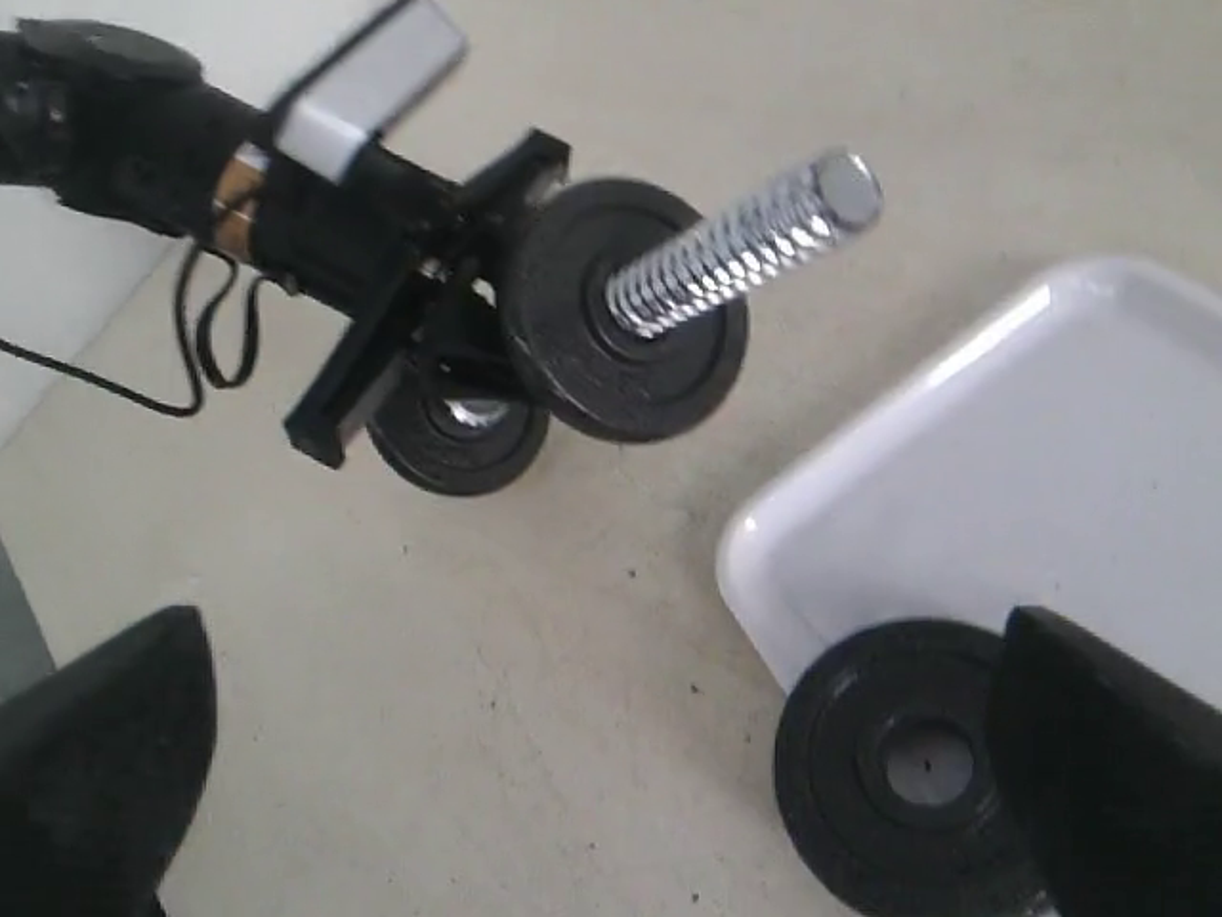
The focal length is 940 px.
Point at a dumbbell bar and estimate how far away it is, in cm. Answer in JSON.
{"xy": [736, 251], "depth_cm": 24.8}
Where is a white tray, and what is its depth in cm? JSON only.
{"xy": [1089, 459], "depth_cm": 32.4}
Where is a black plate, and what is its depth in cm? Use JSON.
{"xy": [913, 776], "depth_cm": 28.6}
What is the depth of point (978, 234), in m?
0.410
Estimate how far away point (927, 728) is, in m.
0.287
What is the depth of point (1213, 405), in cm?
31.3
